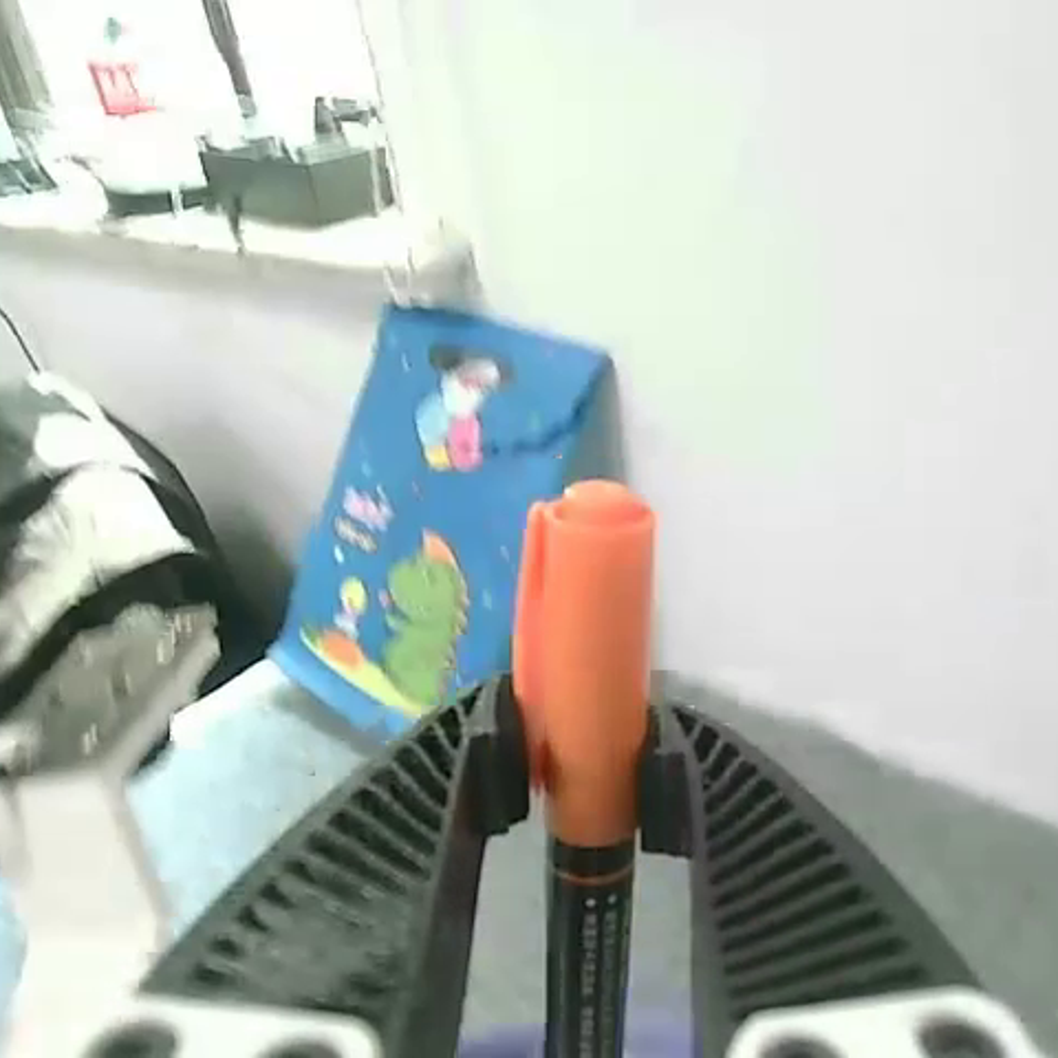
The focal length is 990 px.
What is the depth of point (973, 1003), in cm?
7.4
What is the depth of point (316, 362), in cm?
76.9
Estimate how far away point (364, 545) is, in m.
0.659
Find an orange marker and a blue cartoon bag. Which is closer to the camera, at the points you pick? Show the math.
Orange marker: pixel (585, 567), depth ≈ 11.4 cm
Blue cartoon bag: pixel (479, 417), depth ≈ 61.7 cm
Compare the depths: 11.4 < 61.7
Closer to the camera: orange marker
